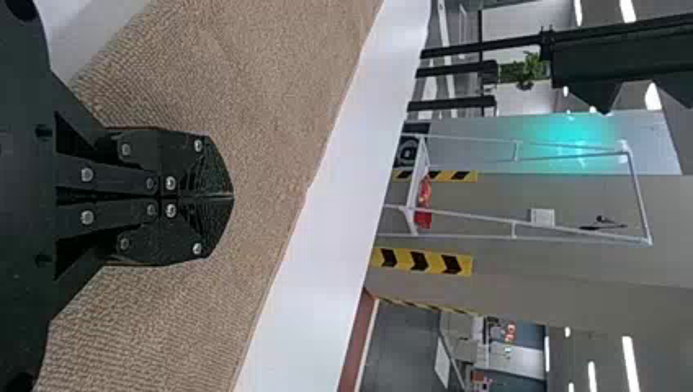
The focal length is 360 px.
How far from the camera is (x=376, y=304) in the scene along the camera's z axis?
3048 mm

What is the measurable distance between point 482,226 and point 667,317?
41.07 inches

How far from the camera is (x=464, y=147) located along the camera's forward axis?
247.6cm

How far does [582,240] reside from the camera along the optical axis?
1.79 metres

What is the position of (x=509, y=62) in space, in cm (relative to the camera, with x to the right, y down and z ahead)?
(454.9, -381.2, 1020.4)

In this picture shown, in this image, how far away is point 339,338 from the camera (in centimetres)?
37.8

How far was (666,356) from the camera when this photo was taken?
4.01m

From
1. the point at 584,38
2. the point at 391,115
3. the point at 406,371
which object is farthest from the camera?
the point at 406,371

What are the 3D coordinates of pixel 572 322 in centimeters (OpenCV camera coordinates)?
(141.1, 81.9, 224.6)

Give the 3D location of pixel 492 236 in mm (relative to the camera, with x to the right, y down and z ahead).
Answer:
(768, 227, 1929)

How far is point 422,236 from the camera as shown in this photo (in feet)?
6.98

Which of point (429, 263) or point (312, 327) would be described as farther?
point (429, 263)

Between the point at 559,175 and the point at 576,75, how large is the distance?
0.61 m

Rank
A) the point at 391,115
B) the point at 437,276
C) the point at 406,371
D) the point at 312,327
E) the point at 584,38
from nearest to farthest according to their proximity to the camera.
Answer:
the point at 312,327 → the point at 391,115 → the point at 584,38 → the point at 437,276 → the point at 406,371

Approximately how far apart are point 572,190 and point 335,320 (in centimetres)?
214.5

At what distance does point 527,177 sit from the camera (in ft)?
7.25

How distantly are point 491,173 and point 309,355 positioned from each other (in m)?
2.21

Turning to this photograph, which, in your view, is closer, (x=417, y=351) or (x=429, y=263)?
(x=429, y=263)

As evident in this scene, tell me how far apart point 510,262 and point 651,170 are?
1.02 metres

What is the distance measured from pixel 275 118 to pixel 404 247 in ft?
6.60

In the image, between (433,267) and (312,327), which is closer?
(312,327)

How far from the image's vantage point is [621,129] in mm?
2255

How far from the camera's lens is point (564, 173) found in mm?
2139
